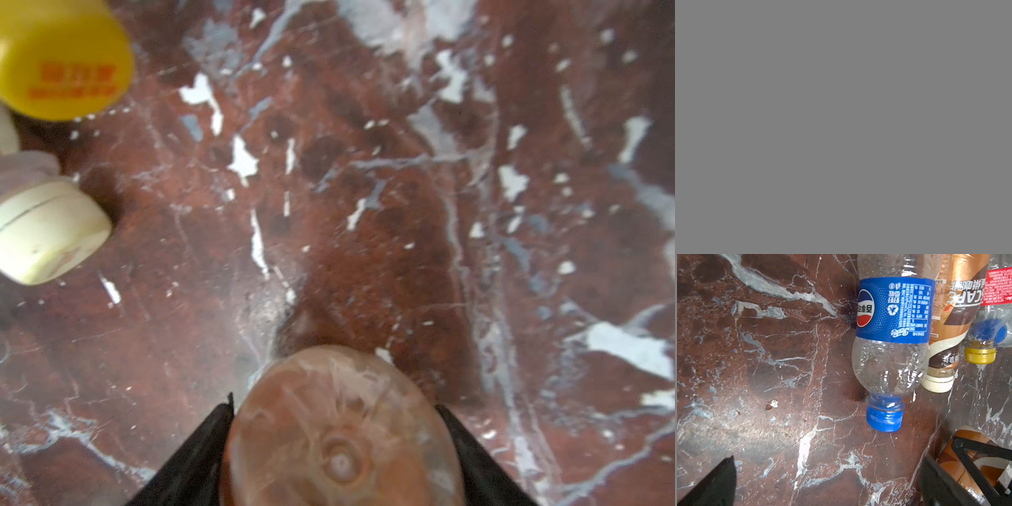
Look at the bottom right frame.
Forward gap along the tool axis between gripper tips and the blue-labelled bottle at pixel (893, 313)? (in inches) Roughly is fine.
3 inches
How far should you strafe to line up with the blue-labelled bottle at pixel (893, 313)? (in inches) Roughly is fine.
2 inches to the right
